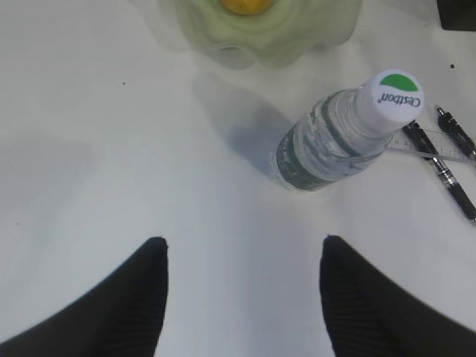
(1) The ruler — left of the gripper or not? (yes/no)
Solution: no
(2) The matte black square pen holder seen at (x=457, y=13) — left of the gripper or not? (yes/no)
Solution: no
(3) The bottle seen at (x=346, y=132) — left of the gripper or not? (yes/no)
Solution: no
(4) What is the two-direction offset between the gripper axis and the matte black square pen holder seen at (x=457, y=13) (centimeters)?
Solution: right: 23.4 centimetres, up: 8.5 centimetres
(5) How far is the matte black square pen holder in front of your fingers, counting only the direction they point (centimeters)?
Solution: 33.6 centimetres
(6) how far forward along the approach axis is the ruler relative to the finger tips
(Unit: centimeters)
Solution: 26.6 centimetres
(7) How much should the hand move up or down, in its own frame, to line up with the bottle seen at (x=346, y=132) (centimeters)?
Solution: up: 1.1 centimetres
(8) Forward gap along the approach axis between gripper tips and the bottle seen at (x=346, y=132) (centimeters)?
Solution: 11.9 centimetres
